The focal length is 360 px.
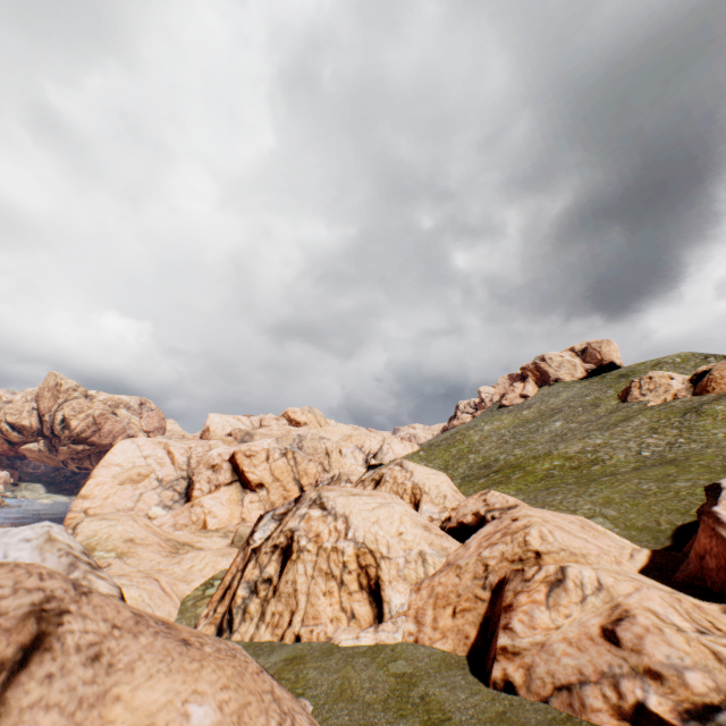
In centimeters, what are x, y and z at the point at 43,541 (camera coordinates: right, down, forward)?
(-808, 452, 919)

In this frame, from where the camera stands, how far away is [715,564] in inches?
389

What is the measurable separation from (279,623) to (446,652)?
7.66 metres

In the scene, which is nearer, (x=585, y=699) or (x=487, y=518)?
(x=585, y=699)

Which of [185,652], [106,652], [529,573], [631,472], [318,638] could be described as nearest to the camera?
[106,652]

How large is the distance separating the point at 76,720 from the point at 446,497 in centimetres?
2694

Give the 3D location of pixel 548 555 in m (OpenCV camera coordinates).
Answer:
(5.88, 6.09, 11.50)

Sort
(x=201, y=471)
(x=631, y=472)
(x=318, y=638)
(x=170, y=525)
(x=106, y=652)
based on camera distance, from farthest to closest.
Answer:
(x=201, y=471), (x=170, y=525), (x=631, y=472), (x=318, y=638), (x=106, y=652)

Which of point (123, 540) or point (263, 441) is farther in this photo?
point (263, 441)

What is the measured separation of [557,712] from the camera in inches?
297

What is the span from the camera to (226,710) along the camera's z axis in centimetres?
634

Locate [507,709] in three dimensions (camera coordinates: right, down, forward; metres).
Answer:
(3.18, 7.63, 7.99)

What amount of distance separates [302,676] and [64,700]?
7940mm

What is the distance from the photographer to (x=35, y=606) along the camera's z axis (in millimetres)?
5766

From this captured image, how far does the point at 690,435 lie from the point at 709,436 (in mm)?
1889

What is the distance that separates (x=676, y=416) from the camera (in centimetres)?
5038

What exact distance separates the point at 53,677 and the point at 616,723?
31.2 ft

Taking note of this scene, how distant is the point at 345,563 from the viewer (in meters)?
15.6

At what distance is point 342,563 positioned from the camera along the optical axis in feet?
51.2

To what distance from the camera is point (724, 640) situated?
703 centimetres

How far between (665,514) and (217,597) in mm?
25082

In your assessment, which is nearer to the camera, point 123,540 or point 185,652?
point 185,652

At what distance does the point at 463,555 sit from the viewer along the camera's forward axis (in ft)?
47.6
